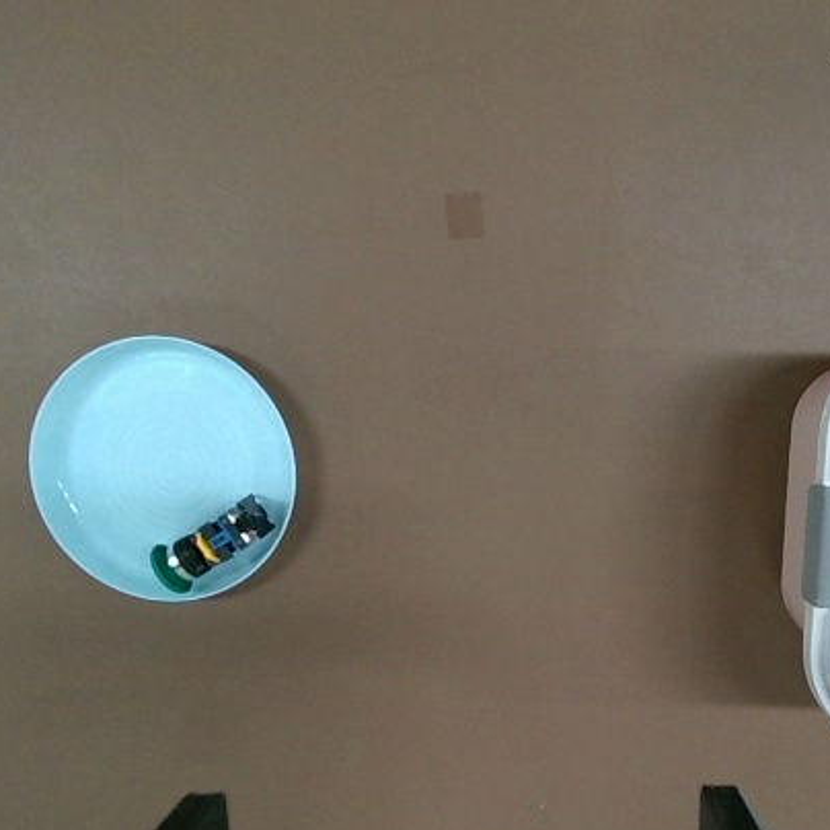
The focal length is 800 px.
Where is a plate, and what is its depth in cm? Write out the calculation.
Pixel: (155, 432)
Edges: (65, 371), (260, 566)
Size in the image = sqrt((260 - 65)^2 + (566 - 371)^2) = 276 px
Real size ≈ 18.7 cm
Depth = focal length * real size / size in the image = 800 * 18.7 / 276 = 54.2 cm
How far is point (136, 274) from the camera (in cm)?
54.5
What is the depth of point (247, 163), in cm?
53.2
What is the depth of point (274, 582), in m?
0.581
